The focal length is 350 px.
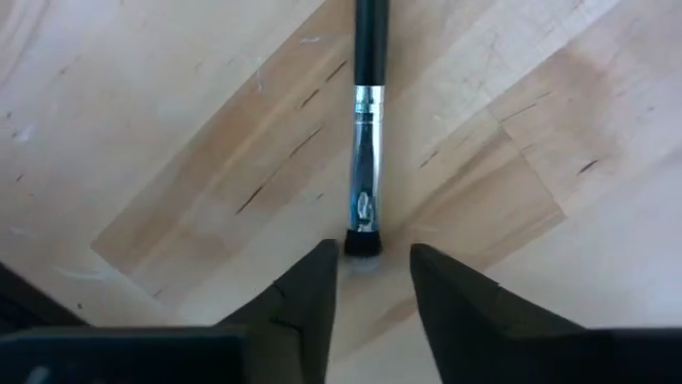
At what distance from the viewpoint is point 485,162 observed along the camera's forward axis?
0.303ft

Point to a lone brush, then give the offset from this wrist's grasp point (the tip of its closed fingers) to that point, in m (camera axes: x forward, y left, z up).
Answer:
(368,128), offset (-0.022, 0.004, 0.036)

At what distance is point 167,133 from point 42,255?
0.213ft

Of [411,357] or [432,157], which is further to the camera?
[411,357]

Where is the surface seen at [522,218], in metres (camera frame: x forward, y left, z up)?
(0.098, -0.051, -0.006)

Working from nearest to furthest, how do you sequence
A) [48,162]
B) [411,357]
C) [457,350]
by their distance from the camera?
[457,350]
[48,162]
[411,357]

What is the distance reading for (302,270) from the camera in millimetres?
83

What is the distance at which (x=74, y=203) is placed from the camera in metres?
0.103

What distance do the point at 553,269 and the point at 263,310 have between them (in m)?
0.089

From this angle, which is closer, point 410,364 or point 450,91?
point 450,91

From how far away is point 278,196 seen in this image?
0.099 m

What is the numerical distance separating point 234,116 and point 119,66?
3.1 centimetres

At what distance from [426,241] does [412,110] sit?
39 millimetres

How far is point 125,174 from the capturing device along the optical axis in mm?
99

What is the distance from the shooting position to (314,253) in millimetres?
96

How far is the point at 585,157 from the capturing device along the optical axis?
3.56 inches

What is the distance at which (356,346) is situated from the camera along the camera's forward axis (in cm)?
12.0

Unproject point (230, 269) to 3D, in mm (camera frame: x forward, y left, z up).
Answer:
(110, 36, -24)
